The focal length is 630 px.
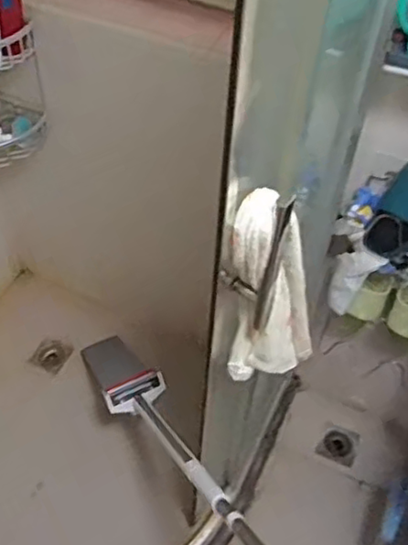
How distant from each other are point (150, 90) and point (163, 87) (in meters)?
0.031

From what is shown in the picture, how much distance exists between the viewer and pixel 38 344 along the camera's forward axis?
188.0 centimetres

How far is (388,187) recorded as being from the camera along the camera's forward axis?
1.152 meters

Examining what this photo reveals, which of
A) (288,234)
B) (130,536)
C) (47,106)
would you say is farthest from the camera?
(130,536)

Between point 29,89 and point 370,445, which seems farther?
point 370,445

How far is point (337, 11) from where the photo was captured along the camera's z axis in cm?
89.6

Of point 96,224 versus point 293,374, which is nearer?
point 96,224

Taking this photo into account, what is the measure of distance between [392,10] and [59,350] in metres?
1.373

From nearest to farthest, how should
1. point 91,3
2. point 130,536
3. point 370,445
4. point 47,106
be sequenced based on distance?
point 91,3
point 47,106
point 130,536
point 370,445

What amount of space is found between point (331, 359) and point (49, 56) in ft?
3.448

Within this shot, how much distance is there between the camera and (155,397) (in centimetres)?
146.7

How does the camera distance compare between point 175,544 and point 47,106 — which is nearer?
point 47,106

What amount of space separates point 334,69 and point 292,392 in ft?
3.220

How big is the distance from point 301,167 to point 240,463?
0.787 meters

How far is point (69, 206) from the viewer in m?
1.442

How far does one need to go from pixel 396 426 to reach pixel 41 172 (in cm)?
110.7

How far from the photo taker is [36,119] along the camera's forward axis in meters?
1.401

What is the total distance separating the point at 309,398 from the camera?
1743mm

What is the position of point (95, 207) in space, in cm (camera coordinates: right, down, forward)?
(-24.9, -15.0, 144.7)

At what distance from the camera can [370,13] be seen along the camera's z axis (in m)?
0.896

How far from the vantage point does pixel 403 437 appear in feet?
5.531

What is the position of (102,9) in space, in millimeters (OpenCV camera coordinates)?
(-210, -538, 1255)

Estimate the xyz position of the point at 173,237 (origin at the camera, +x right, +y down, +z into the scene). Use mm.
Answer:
(-71, -82, 1458)
